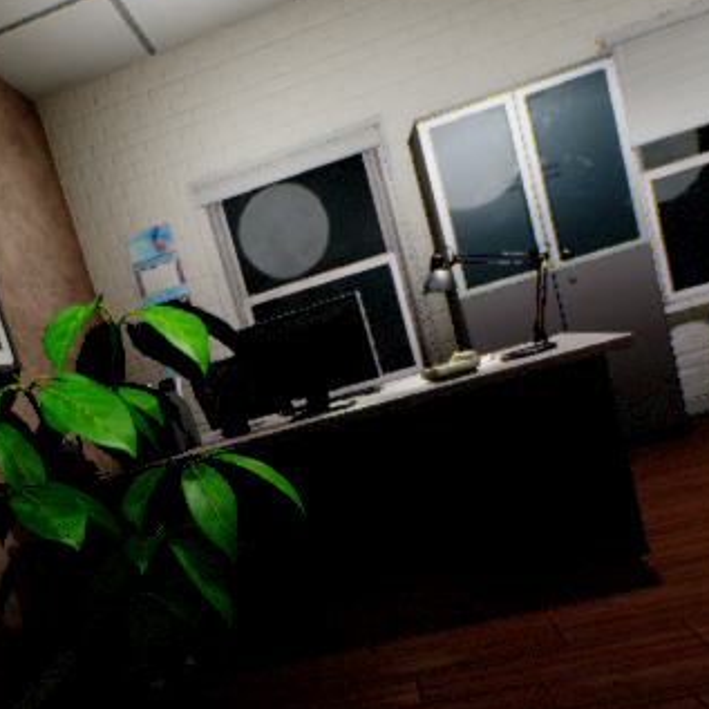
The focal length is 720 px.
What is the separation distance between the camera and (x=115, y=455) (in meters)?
2.71

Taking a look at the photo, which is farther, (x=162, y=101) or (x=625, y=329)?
(x=162, y=101)

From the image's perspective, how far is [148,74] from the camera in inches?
199

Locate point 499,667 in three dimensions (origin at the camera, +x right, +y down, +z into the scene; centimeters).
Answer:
(46, 101, 227)

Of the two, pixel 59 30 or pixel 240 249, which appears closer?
pixel 59 30

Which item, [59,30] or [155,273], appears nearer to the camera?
[59,30]

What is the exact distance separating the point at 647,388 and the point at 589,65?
6.02 ft

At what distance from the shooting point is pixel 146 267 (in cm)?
506

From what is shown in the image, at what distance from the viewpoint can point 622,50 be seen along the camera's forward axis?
5.03 meters

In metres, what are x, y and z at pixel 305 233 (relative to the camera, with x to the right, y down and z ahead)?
(-0.39, -0.82, 5.26)

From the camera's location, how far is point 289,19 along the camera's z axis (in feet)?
16.6

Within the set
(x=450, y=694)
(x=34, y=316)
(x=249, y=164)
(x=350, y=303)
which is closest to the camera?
(x=450, y=694)

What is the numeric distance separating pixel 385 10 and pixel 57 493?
4.12m

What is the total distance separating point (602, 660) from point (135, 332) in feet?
6.11

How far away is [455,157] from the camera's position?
4.54 meters

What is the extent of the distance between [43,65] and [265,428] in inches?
122

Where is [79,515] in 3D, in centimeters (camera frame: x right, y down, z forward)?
(-78, 45, 187)

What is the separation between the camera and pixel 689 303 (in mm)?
5022

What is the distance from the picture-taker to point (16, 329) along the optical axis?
363cm

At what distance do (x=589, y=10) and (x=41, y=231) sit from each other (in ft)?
11.9

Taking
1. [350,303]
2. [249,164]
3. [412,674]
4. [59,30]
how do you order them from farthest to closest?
[249,164], [59,30], [350,303], [412,674]

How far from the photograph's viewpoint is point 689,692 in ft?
6.37

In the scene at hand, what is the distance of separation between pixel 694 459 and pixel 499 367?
1881mm
